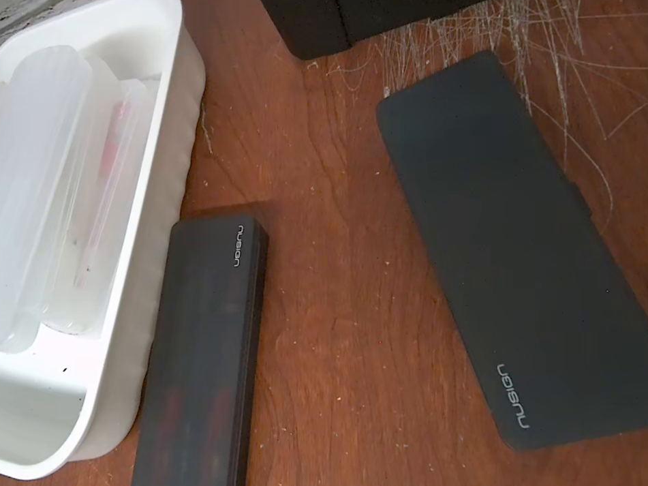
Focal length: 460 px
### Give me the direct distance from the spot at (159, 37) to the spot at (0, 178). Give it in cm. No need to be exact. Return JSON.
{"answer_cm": 17}

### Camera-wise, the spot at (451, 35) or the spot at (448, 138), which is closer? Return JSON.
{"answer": "spot at (448, 138)"}

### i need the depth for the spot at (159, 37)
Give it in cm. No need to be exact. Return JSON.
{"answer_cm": 37}

